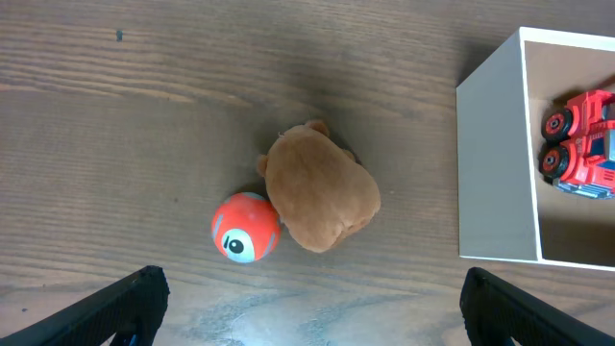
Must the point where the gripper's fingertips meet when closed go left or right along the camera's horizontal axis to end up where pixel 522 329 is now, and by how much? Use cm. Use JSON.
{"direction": "right", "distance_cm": 4.8}

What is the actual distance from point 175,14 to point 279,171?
0.24 metres

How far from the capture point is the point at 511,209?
236 mm

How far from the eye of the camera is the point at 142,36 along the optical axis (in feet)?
1.12

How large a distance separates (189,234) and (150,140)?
0.343 ft

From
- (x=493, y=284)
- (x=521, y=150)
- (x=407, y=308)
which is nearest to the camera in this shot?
(x=493, y=284)

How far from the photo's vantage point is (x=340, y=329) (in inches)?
11.28

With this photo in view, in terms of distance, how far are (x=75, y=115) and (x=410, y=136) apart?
34.8 centimetres

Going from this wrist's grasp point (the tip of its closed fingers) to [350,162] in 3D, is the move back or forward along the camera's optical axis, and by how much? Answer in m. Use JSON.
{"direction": "forward", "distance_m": 0.150}

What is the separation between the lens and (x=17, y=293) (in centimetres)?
27.5

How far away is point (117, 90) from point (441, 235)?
0.36m

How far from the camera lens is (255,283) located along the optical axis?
0.953 feet

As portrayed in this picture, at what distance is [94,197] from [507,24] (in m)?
0.50

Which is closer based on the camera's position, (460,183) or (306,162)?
(306,162)

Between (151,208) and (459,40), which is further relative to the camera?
(459,40)

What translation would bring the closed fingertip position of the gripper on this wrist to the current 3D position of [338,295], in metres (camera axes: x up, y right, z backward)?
(-0.081, 0.028, -0.198)

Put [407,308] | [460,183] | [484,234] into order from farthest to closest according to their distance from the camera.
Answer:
[460,183] → [407,308] → [484,234]

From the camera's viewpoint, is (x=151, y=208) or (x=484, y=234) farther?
(x=151, y=208)

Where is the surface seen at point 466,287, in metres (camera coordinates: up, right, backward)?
(-0.034, 0.047, -0.092)

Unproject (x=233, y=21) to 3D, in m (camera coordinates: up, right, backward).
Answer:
(0.172, -0.087, -0.351)

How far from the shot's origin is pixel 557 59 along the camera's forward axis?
27.6 centimetres

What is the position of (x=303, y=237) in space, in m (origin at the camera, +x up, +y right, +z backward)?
(-0.050, -0.005, -0.242)

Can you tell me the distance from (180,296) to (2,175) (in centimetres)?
20.9

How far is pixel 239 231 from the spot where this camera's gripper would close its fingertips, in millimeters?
159

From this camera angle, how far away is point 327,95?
1.108 feet

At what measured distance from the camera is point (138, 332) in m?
0.08

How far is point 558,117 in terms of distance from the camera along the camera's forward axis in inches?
12.59
